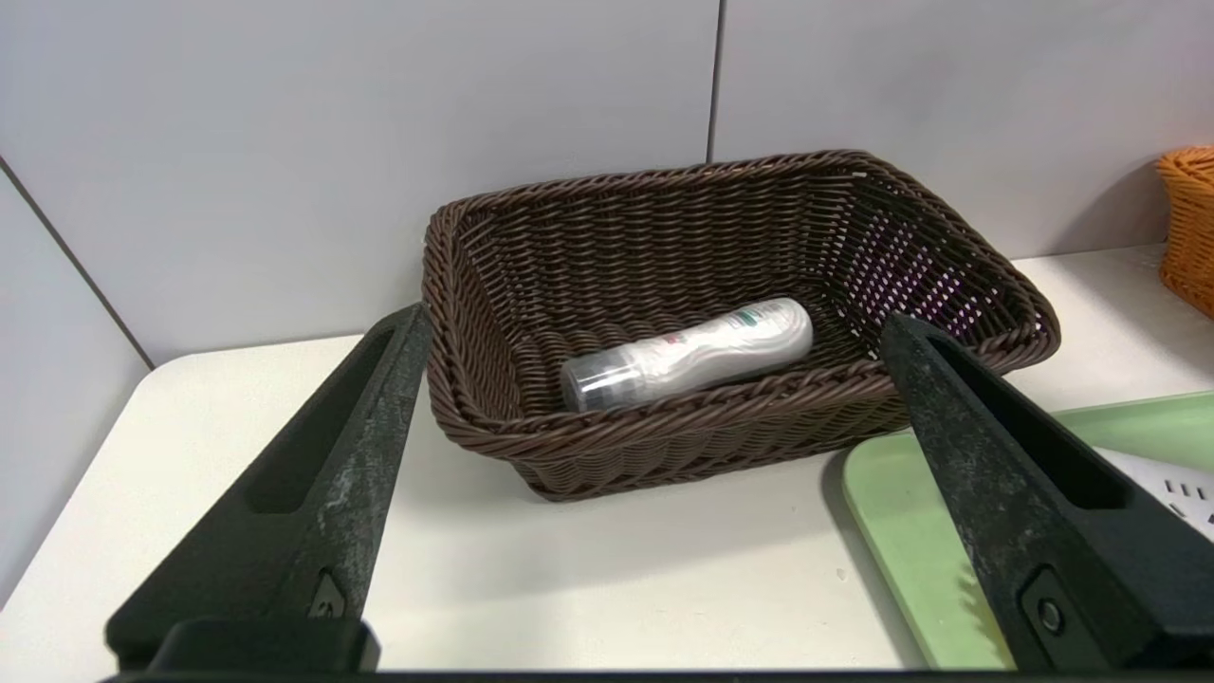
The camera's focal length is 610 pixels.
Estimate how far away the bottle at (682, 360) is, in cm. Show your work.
Physical size ~ 15.1 cm
Opposite edges: (564, 396), (811, 322)
Size in pixels = sqrt((811 - 564)**2 + (396 - 322)**2) = 258 px
Depth = focal length * physical size / size in pixels = 610 * 15.1 / 258 = 35.7 cm
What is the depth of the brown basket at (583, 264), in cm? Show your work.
Physical size ~ 18.8 cm
Opposite edges: (712, 164), (761, 464)
Size in pixels = sqrt((761 - 712)**2 + (464 - 164)**2) = 304 px
Depth = focal length * physical size / size in pixels = 610 * 18.8 / 304 = 37.7 cm
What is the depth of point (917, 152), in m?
0.42
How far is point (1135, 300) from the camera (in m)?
0.45
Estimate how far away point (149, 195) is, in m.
0.36
